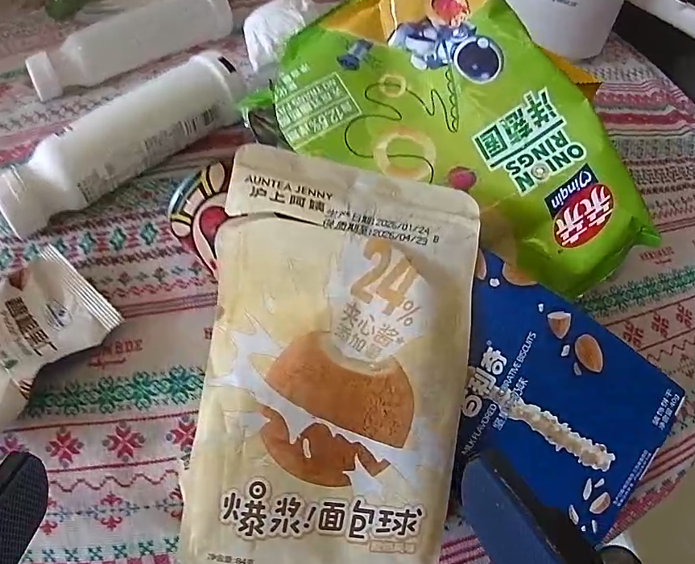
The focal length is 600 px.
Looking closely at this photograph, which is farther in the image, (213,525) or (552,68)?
(552,68)

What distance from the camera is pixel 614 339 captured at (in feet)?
0.623

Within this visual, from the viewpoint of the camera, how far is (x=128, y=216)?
0.882 ft

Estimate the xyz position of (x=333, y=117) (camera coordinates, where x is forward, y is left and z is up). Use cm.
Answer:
(23.4, 0.5, 8.0)

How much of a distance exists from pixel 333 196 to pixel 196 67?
16.5cm

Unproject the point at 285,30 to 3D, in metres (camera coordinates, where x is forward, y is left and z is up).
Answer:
(0.316, 0.037, 0.175)

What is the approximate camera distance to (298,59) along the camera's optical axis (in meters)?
0.236

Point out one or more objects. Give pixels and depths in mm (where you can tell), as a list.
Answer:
- small snack wrapper (16, 343): 199 mm
- green onion-ring bag (459, 126)
- cream bread-ball pouch (330, 368): 171 mm
- blue biscuit box (572, 392): 187 mm

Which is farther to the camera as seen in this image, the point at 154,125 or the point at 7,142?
the point at 7,142

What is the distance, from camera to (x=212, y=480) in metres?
0.152

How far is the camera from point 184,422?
20.9cm

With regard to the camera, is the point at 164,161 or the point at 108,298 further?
the point at 164,161

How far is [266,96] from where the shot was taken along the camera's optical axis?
249 millimetres

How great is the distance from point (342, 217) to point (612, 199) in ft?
0.430

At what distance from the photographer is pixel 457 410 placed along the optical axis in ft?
0.584

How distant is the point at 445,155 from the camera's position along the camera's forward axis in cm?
23.1

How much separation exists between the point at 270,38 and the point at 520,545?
1.098 ft

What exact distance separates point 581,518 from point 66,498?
227 mm
